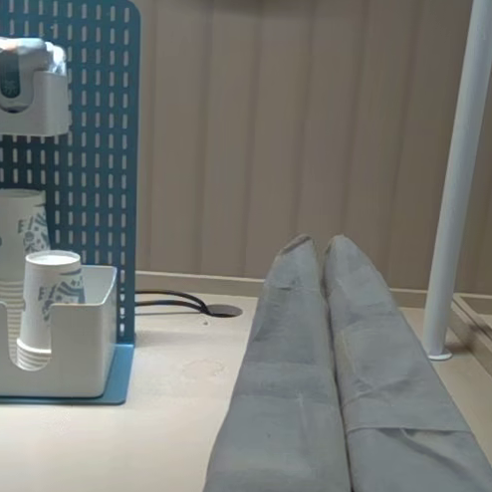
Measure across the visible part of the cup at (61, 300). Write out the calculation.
Real size ≈ 5.3 cm
Opposite edges: (24, 298), (82, 302)
Apparent size = √((82 - 24)² + (302 - 298)²) = 58 px
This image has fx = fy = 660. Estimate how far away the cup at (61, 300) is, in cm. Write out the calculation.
Depth = focal length · real size / apparent size = 660 · 5.3 / 58 = 60.3 cm
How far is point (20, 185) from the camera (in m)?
0.72
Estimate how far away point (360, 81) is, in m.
0.95
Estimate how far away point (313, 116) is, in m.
0.96
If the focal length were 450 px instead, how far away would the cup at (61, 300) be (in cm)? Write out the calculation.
Depth = focal length · real size / apparent size = 450 · 5.3 / 58 = 41.1 cm
